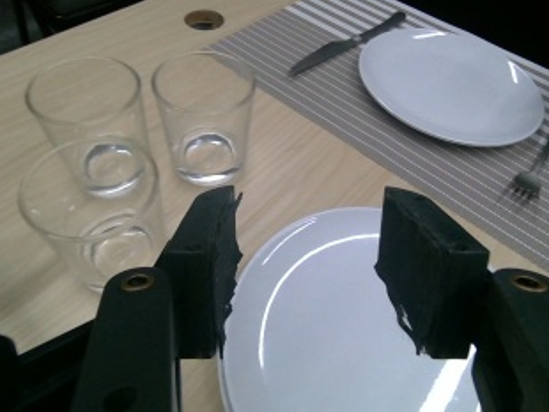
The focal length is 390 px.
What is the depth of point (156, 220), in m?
0.232
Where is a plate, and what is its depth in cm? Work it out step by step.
Pixel: (441, 78)
Opposite edges: (359, 72), (543, 102)
Size in pixels = √((543 - 359)² + (102 - 72)²) = 186 px
Actual size ≈ 20.1 cm
Depth = focal length × actual size / size in pixels = 390 × 20.1 / 186 = 42.1 cm
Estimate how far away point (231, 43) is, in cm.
45.4
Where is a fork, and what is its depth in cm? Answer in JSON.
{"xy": [526, 181], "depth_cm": 35.5}
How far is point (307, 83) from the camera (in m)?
0.419
